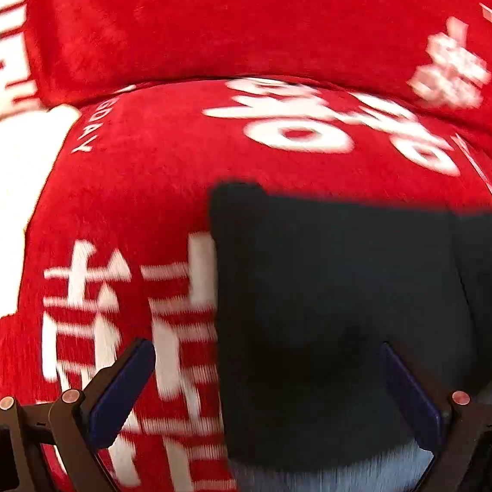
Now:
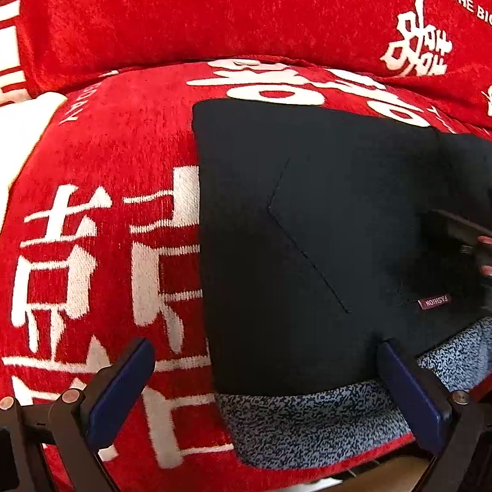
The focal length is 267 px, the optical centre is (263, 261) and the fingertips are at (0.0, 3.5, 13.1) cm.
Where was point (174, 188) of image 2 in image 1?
[191, 260]
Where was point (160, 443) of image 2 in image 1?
[178, 480]
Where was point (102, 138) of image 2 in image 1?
[116, 188]
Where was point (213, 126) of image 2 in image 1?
[231, 217]
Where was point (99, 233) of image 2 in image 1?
[120, 305]
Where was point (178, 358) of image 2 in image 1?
[196, 424]
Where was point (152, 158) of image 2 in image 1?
[168, 221]
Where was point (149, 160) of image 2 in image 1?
[165, 223]
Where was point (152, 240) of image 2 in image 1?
[171, 322]
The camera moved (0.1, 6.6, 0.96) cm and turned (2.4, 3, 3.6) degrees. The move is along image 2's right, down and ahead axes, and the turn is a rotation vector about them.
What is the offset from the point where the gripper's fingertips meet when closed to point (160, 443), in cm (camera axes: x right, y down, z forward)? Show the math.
In image 1: (178, 480)
Lens distortion: too large to triangulate
Estimated depth ~ 12.1 cm
Right of the camera ~ -6.0 cm
Down from the camera ~ 10.7 cm
From the fingertips = (right, down, depth) - fingertips = (-6.0, 10.7, 12.1) - (0.0, 3.5, 13.1) = (-6.0, 7.2, -1.0) cm
Would closing now pinch that exact spot? no
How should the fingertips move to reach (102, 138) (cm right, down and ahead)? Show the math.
In image 1: (116, 188)
Lens distortion: too large to triangulate
Estimated depth ~ 20.8 cm
Right of the camera ~ -16.0 cm
Down from the camera ~ -12.2 cm
From the fingertips = (right, down, depth) - fingertips = (-16.0, -12.2, 20.8) - (0.0, 3.5, 13.1) = (-16.0, -15.7, 7.7) cm
Would closing now pinch that exact spot? no
